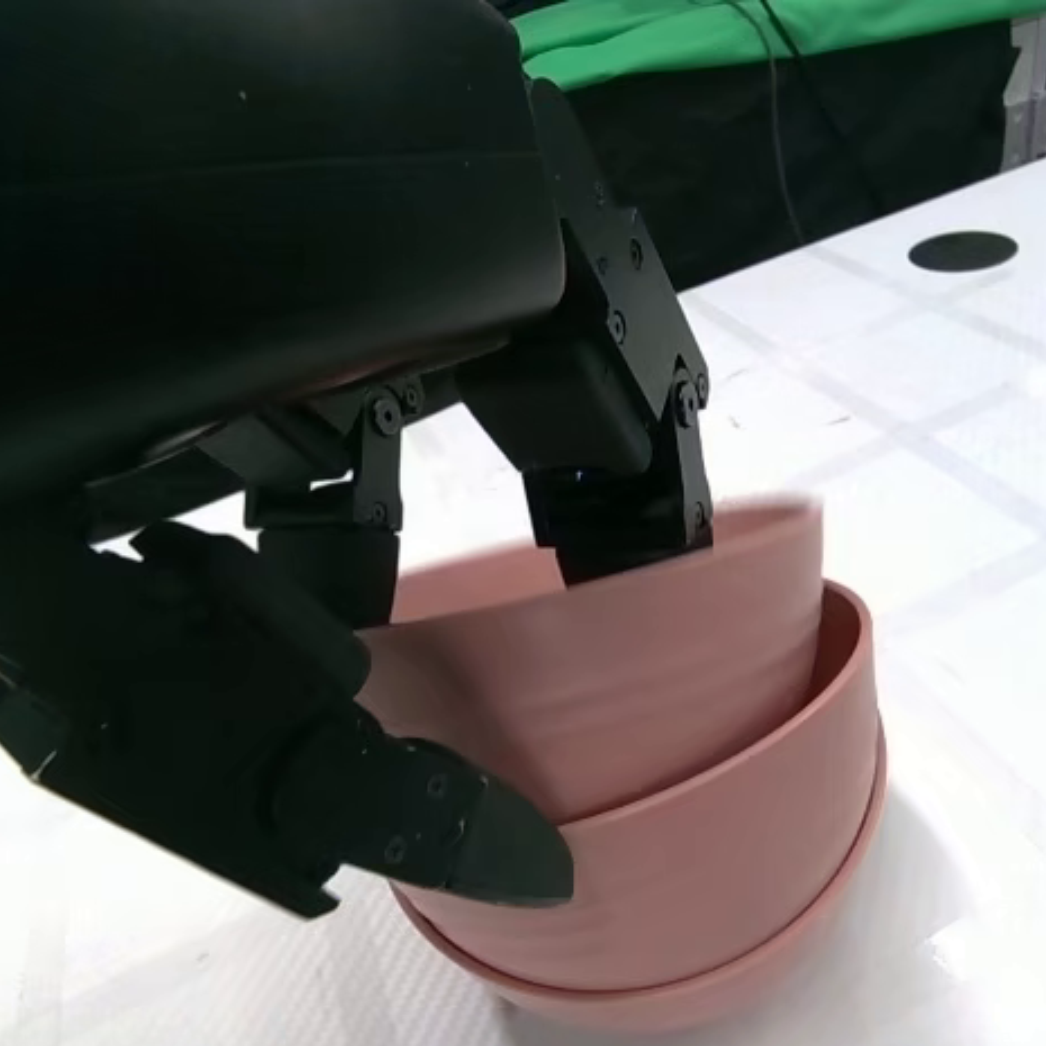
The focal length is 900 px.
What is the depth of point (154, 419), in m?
0.068
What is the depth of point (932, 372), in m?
0.415
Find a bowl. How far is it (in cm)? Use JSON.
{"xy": [696, 871], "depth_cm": 15.7}
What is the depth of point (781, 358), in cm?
45.5
